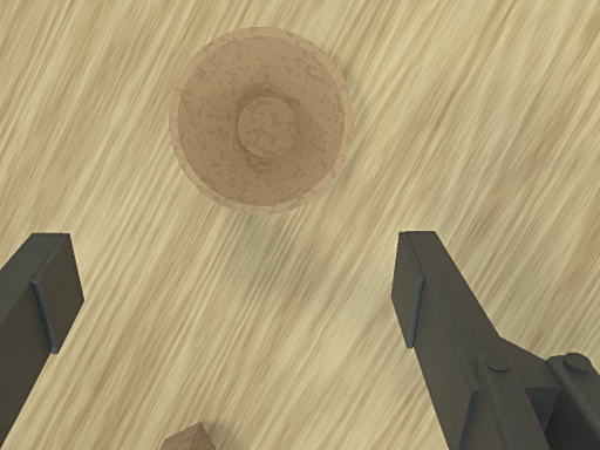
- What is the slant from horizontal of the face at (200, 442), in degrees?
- 90°
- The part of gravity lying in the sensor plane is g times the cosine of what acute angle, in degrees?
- 83°
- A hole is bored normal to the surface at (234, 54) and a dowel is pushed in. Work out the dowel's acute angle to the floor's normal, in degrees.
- 58°
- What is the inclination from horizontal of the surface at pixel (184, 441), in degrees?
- 90°
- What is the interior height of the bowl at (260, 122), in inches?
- 1.3 in
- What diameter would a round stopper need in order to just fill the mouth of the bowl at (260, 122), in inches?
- 2.9 in
